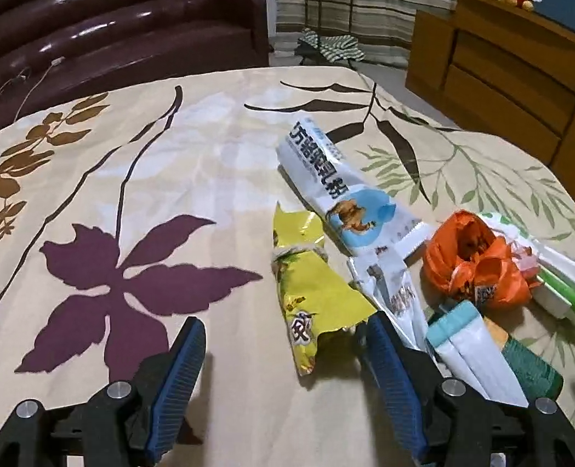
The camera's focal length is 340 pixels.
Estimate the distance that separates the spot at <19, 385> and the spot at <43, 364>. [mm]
Approximately 19 millimetres
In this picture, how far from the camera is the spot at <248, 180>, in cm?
Approximately 20.8 centimetres
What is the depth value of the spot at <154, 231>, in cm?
Approximately 17.8 centimetres
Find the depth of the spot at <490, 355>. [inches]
Approximately 4.1 inches
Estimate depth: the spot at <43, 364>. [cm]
Approximately 12.0 centimetres
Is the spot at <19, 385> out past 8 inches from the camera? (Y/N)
N
